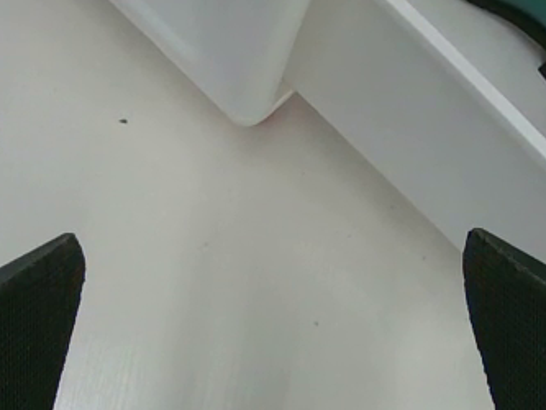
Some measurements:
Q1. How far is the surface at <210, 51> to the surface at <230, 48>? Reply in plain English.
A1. From the surface at <210, 51> to the surface at <230, 48> it is 2.5 cm.

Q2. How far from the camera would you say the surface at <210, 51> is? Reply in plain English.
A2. The picture puts the surface at <210, 51> at a depth of 37.9 cm.

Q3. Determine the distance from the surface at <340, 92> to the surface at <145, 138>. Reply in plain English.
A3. A string stretched from the surface at <340, 92> to the surface at <145, 138> would measure 19.0 cm.

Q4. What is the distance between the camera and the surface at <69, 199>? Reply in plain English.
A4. The z-distance from the camera to the surface at <69, 199> is 48.5 cm.

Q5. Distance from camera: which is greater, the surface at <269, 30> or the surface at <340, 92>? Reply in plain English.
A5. Between the surface at <269, 30> and the surface at <340, 92>, the one lying at greater depth is the surface at <340, 92>.

